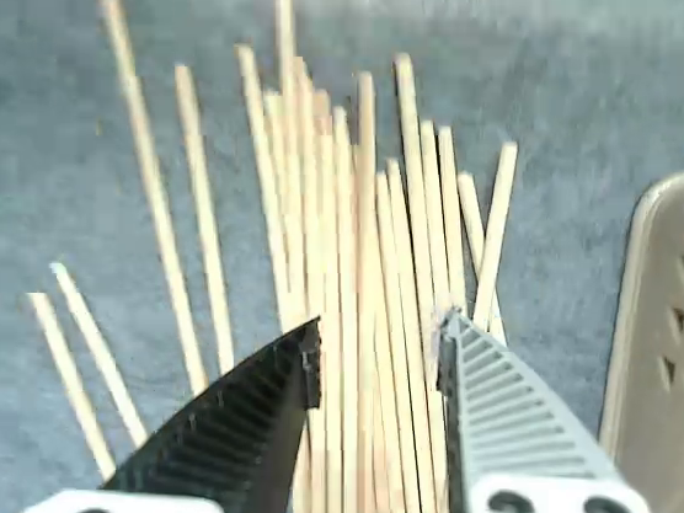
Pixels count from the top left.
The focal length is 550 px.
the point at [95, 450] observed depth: 222 mm
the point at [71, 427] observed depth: 224 mm
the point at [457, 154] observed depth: 193 mm
